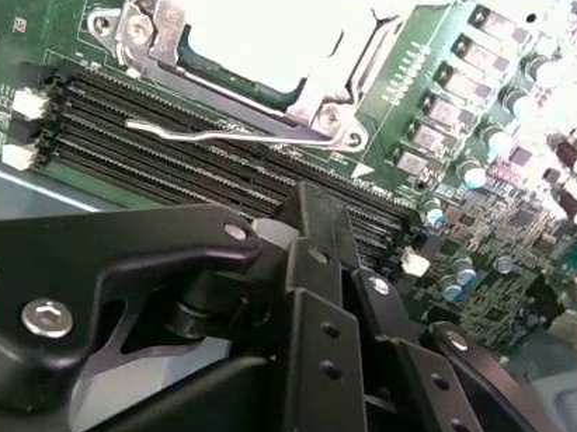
Q: Depth of the spot at 419,154 from the viewer?
A: It's 0.205 m away.
Q: Would the spot at 461,261 be more than 0.1 m from the camera in this shot? (Y/N)
A: Y.
Q: Can you tell how far the spot at 291,237 is from the camera?
A: Looks like 0.134 m.
Q: From this vantage point, how far off is the spot at 51,149?
A: It's about 0.199 m away.
Q: Tell me the distance between the camera and the spot at 486,300.
A: 0.241 m.
